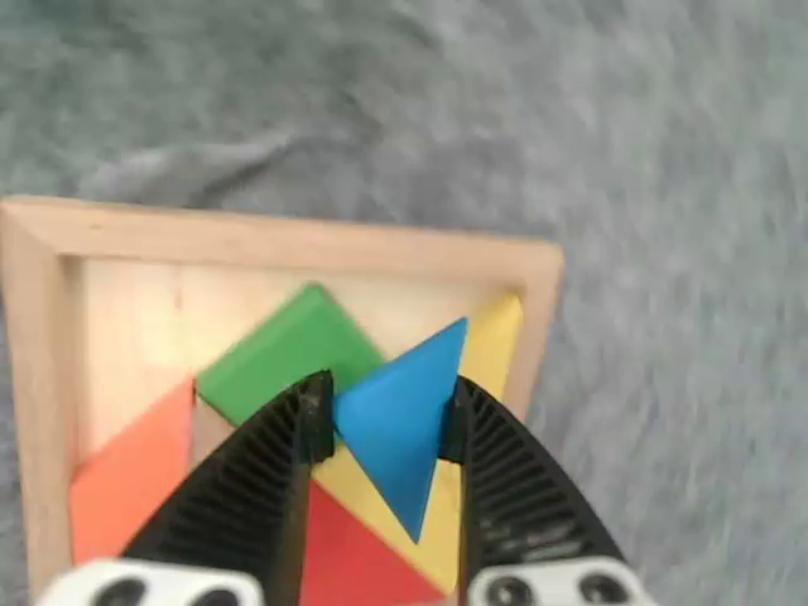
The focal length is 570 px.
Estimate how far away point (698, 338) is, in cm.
19.9
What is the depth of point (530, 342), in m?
0.17
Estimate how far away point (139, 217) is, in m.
0.12
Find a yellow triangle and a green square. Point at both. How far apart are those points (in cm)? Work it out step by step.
Yellow triangle: at (499, 335), depth ≈ 15.9 cm
Green square: at (284, 355), depth ≈ 14.0 cm
Offset across the image ≈ 5.6 cm
Depth offset = 15.9 − 14.0 = 1.9 cm
Distance = √(offset across the image² + depth offset²) = √(5.6² + 1.9²) = 5.9 cm
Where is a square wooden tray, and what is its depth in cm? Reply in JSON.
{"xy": [32, 317], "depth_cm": 12.2}
